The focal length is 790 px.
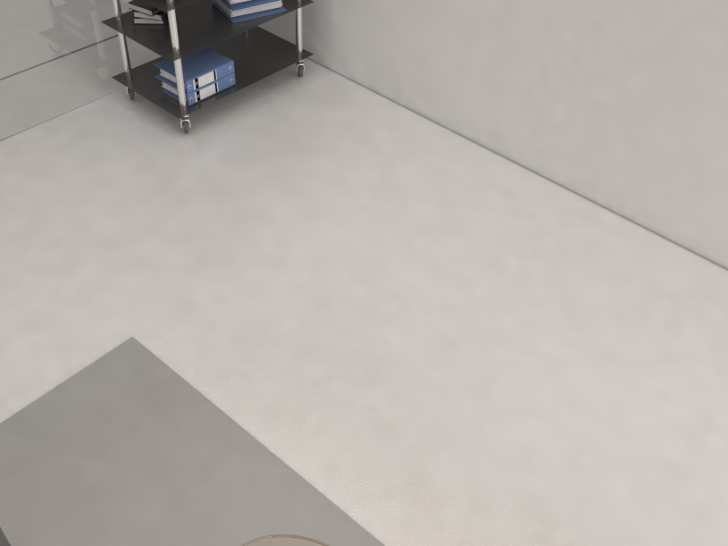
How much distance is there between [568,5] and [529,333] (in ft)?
4.85

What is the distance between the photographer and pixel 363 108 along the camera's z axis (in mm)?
4459

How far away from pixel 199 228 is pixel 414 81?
1505mm

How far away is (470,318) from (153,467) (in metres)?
1.38

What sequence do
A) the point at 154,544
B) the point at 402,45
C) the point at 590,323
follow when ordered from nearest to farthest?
1. the point at 154,544
2. the point at 590,323
3. the point at 402,45

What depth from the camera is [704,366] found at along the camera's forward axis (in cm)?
318

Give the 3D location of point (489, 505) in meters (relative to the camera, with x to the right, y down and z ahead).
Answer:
(0.43, 0.79, 2.70)

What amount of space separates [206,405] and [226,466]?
0.90 ft

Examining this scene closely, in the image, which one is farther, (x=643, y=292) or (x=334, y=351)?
(x=643, y=292)

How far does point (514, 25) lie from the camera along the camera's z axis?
3723mm

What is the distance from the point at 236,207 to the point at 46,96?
1254mm

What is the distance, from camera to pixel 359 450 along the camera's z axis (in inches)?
112

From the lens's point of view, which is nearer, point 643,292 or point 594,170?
point 643,292

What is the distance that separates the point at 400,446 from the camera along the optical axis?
9.36 feet

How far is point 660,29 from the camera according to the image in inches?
128

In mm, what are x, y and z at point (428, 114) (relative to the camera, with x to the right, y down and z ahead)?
(360, -886, 4405)

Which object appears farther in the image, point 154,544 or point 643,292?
point 643,292

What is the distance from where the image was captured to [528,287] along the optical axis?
3.47m

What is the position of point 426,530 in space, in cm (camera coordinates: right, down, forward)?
(21, 85, 262)

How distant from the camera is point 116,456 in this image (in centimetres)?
277

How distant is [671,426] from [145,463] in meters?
1.92

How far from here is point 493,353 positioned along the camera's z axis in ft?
10.5

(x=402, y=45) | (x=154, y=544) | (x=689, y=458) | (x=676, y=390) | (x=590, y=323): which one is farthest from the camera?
(x=402, y=45)
